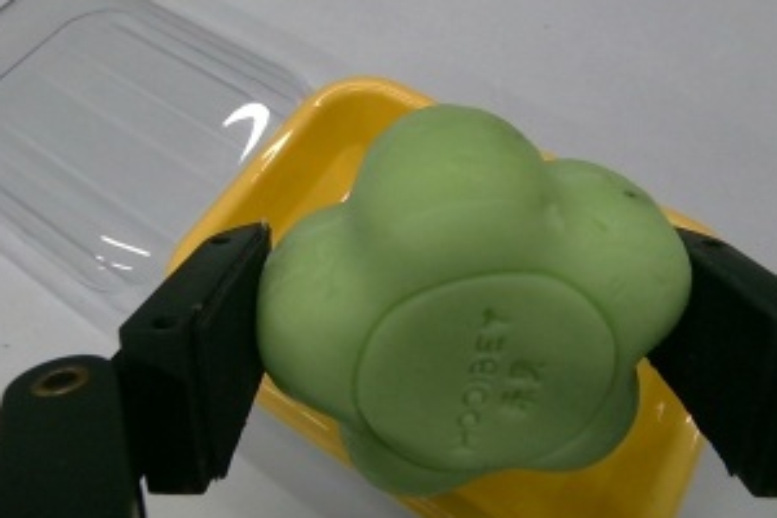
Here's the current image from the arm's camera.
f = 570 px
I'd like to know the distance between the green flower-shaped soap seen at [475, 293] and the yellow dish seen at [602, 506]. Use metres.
0.090
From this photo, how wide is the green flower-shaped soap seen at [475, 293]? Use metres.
0.053
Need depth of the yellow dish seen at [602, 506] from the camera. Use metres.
0.129
